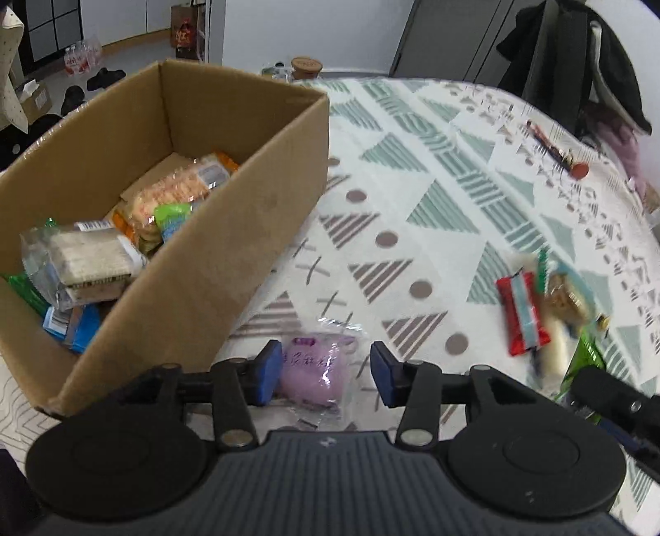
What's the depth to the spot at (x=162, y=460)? Depth: 47 millimeters.
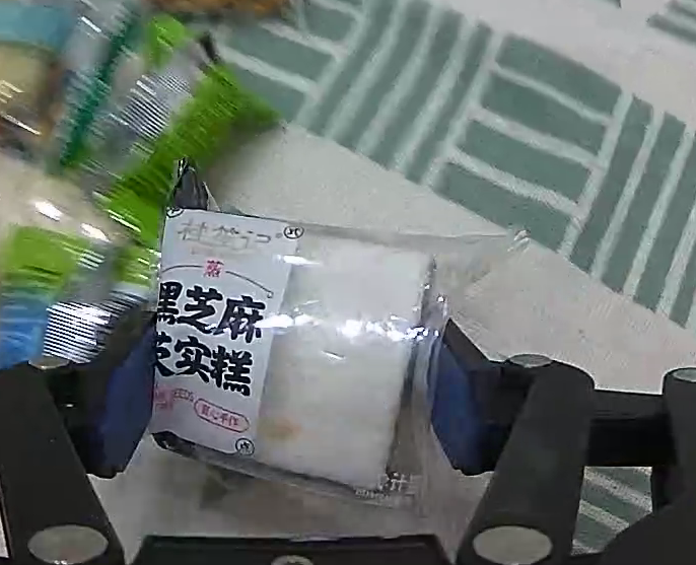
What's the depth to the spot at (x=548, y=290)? Depth: 190 millimeters.
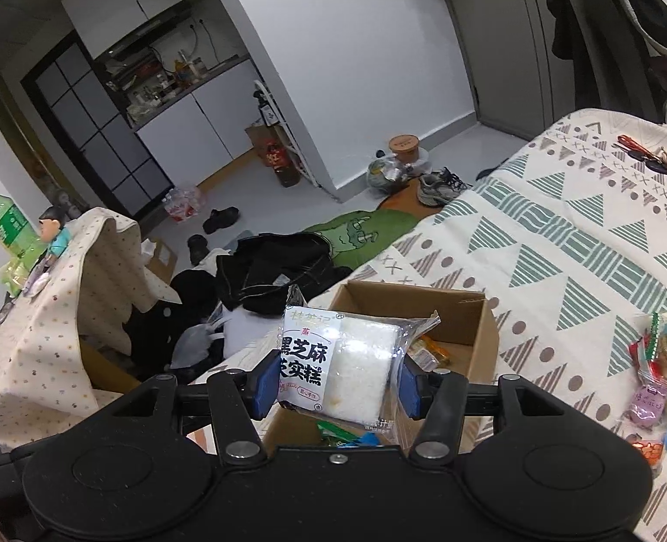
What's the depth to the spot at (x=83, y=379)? Depth: 342 millimeters.
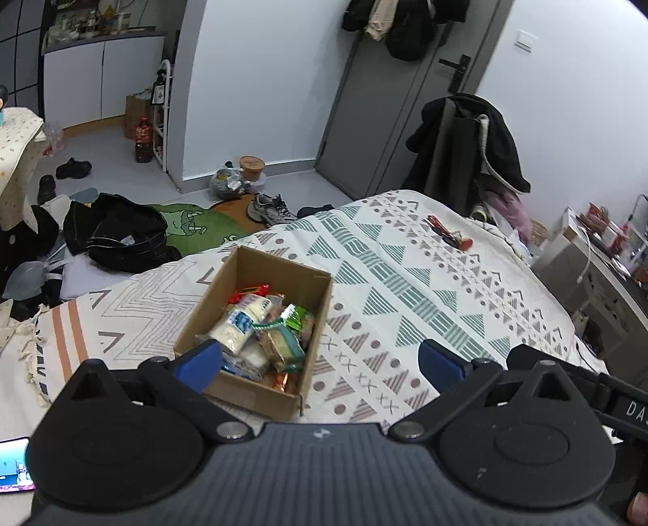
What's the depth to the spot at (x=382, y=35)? Depth: 1103 millimeters.
